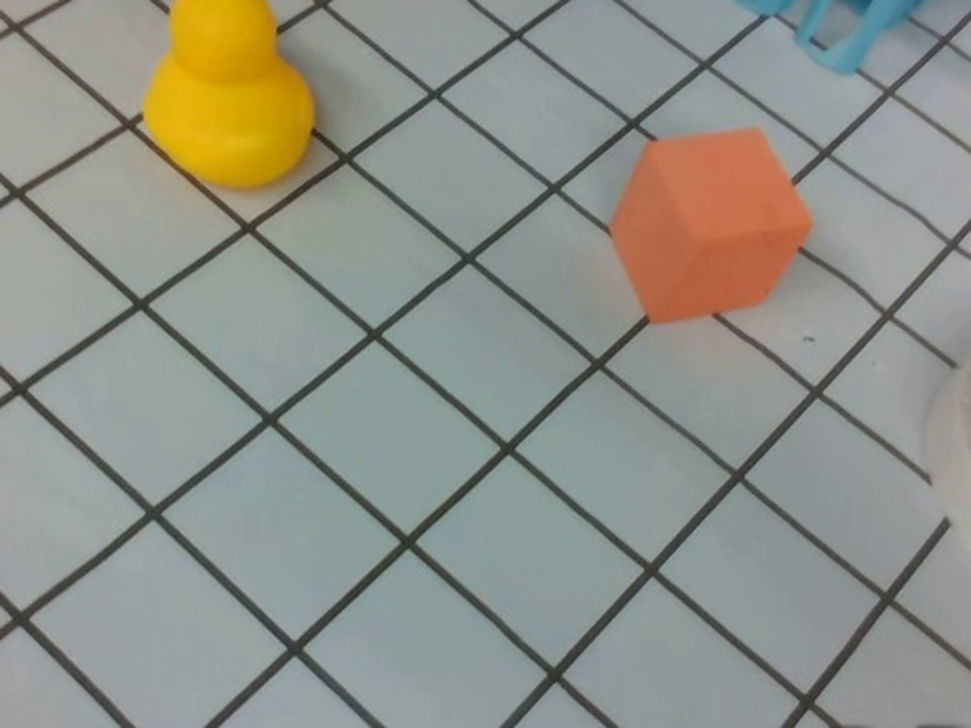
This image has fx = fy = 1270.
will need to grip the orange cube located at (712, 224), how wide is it About 5.4 centimetres.
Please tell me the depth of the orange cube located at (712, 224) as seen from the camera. About 34.5 centimetres.
